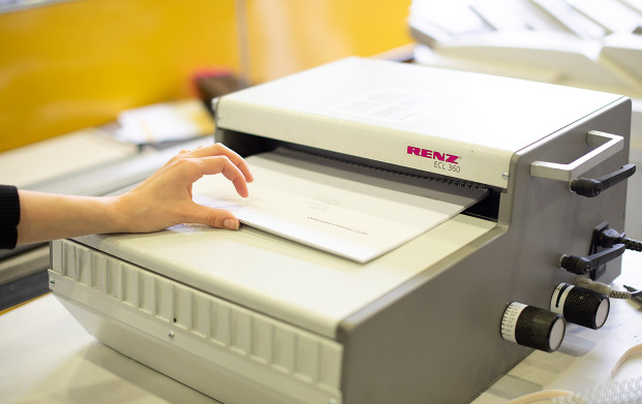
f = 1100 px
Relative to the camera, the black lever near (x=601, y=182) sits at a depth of 1.05 m.
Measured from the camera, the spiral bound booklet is 1.09 m away.
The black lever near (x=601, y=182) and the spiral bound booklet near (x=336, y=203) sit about 0.25 m from each other.
